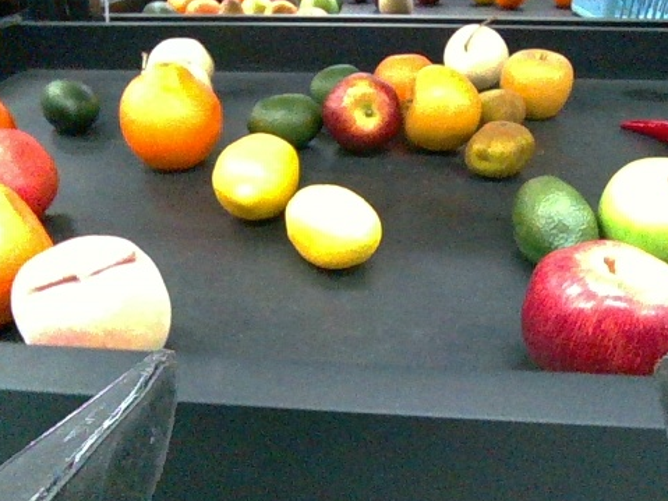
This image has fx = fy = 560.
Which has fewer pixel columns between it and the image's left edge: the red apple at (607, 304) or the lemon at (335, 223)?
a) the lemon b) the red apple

a

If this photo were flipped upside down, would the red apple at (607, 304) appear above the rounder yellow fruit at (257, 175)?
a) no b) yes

b

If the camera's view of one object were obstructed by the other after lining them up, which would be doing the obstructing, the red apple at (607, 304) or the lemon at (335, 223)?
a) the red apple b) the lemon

a

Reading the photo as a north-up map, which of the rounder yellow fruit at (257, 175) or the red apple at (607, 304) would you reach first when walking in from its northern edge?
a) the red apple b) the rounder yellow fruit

b

